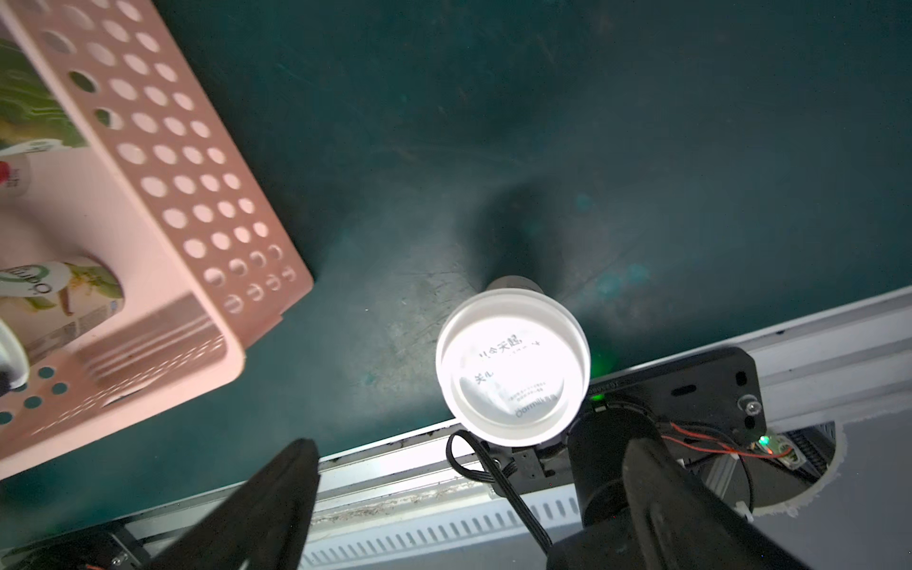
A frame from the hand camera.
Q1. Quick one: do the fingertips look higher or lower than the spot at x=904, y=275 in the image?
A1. lower

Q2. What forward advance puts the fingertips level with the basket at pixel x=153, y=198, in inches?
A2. 3 inches

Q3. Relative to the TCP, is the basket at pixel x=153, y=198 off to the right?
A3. no

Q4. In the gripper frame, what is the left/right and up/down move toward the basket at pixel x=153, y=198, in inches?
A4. left 5 inches, up 2 inches

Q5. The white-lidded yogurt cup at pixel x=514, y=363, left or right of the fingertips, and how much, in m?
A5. right 0.02 metres

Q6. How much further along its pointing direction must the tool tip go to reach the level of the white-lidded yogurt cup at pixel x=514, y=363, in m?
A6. 0.05 metres

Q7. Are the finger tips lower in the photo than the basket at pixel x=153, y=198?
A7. yes

